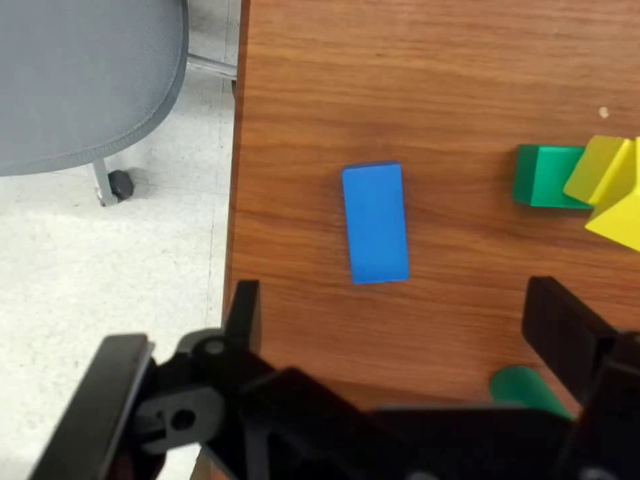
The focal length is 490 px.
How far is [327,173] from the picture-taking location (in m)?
0.279

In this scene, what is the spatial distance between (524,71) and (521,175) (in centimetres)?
5.4

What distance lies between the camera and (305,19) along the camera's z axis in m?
0.261

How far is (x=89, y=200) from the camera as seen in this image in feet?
3.766

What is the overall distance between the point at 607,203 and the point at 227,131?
95.3 cm

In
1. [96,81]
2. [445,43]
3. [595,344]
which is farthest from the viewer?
[96,81]

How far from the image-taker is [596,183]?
20.8cm

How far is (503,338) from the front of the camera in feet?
0.952

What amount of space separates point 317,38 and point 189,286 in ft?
3.277

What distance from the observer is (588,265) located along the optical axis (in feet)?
0.904

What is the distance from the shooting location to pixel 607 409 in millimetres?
83

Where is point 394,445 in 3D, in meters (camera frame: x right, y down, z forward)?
(0.011, 0.032, 0.075)

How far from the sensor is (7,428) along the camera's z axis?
1.351 metres

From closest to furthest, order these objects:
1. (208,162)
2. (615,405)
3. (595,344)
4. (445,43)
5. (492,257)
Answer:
(615,405) < (595,344) < (445,43) < (492,257) < (208,162)

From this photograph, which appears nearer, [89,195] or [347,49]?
[347,49]

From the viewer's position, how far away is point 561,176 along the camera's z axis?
235mm

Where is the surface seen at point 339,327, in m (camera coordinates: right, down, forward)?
(0.012, 0.054, 0.300)

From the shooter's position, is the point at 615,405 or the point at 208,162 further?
the point at 208,162

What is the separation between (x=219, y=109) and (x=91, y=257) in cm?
48.9

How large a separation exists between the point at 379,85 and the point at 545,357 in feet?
0.561

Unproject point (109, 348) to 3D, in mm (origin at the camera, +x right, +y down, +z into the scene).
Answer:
(-47, 24, 107)

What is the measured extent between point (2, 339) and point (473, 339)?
1.370m
